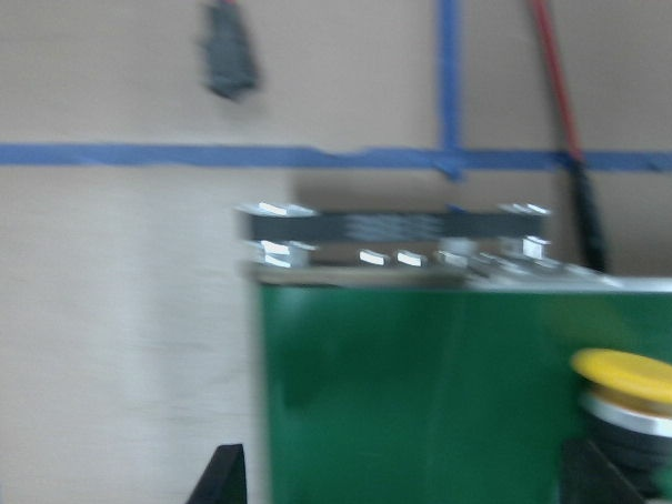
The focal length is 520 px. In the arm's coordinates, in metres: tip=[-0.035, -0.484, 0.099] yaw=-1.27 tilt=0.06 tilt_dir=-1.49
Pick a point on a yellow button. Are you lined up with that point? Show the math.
Yellow button: pixel (645, 378)
Where the gripper would land: (381, 390)
Error right in the picture ≈ 0.101 m
Error up in the picture ≈ 0.008 m
Picture right, in the arm's axes = (cos(yaw), sin(yaw)) = (cos(-1.27), sin(-1.27)) = (0.296, -0.955)
Picture up, in the arm's axes = (-sin(yaw), cos(yaw)) = (0.955, 0.296)
Move = error right × picture right + error up × picture up = 0.101 × (0.296, -0.955) + 0.008 × (0.955, 0.296) = (0.038, -0.094) m
New position = tip + move = (-0.035, -0.484) + (0.038, -0.094) = (0.003, -0.578) m
Distance to move = √(0.038² + (-0.094)²) = 0.101 m
Lined up (within 0.02 m)? 0.101 ≥ 0.02, so no
